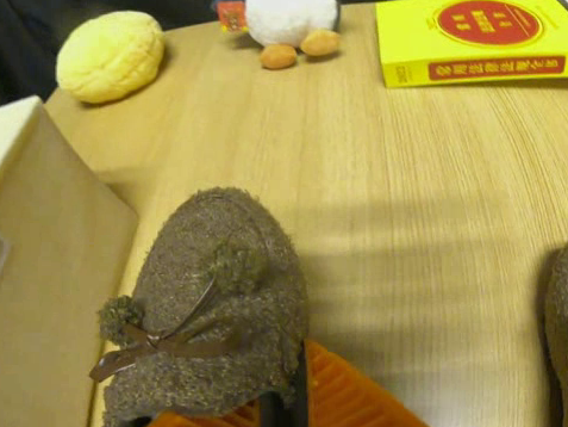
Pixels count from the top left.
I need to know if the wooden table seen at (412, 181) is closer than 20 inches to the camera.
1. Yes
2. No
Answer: 1.
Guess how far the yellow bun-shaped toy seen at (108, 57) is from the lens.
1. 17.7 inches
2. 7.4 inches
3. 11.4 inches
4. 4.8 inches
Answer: 1.
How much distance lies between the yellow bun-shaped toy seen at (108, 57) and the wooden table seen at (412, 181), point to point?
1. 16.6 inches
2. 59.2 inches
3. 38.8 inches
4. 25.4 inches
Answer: 1.
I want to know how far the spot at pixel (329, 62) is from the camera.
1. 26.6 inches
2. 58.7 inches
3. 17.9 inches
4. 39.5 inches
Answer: 3.
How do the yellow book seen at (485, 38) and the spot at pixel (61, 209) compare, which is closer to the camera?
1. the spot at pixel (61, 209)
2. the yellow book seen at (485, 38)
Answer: 1.
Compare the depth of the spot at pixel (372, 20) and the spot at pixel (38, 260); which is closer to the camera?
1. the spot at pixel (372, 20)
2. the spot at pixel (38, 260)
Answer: 2.
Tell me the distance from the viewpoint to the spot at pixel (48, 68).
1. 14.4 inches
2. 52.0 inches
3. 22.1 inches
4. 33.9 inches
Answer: 4.
